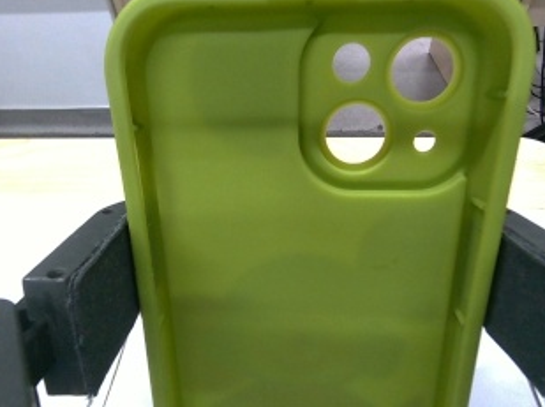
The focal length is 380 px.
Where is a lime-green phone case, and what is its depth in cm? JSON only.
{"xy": [309, 249], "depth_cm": 8.3}
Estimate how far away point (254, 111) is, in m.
0.076
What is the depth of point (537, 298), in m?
0.068
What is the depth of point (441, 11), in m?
0.068
